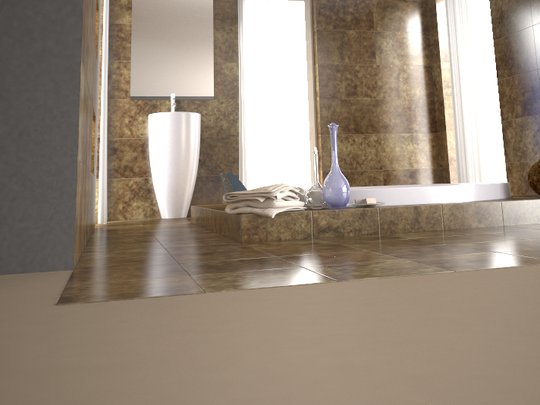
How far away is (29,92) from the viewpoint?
7.40ft

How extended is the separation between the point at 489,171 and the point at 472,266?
4894 mm

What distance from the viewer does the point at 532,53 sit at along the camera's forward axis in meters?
5.05

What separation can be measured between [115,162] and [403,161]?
2.81 m

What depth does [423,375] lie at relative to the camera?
0.91 m

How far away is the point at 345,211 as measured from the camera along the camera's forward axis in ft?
10.4

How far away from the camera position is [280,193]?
3.06 m

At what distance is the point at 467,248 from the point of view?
7.83 feet

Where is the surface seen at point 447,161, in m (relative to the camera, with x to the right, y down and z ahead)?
(1.78, -0.39, 6.59)

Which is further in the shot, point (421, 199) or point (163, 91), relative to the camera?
point (163, 91)

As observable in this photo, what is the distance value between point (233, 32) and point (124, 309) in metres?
5.09

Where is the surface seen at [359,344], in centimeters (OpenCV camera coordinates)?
(14, 21, 109)

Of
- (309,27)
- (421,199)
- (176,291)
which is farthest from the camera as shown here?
(309,27)

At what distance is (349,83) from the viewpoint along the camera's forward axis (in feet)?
21.4

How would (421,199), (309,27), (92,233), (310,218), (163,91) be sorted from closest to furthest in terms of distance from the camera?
1. (310,218)
2. (421,199)
3. (92,233)
4. (163,91)
5. (309,27)

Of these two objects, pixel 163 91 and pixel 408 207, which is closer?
pixel 408 207

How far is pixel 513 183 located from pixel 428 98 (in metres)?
1.58

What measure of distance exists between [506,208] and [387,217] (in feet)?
2.14

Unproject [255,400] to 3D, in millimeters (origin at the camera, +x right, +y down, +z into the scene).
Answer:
(-15, 225, 849)

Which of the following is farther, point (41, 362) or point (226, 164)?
point (226, 164)

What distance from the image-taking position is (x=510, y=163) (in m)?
5.53

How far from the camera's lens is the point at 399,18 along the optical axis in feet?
21.8

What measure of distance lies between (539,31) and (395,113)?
1973 millimetres
